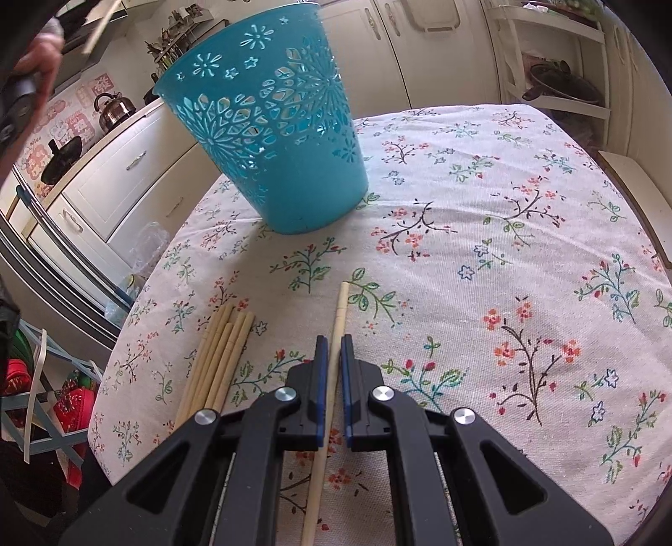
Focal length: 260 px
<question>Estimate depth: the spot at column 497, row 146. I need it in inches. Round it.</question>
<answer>Around 7 in.</answer>
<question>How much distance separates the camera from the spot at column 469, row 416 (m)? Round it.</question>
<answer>The spot at column 469, row 416 sits about 0.06 m away.</answer>
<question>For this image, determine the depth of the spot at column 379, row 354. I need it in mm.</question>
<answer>Depth: 122 mm.</answer>
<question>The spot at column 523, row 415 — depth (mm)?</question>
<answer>Estimated at 76 mm.</answer>
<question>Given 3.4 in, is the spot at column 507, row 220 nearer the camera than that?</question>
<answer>no</answer>
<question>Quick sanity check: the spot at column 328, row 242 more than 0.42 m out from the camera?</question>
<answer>no</answer>
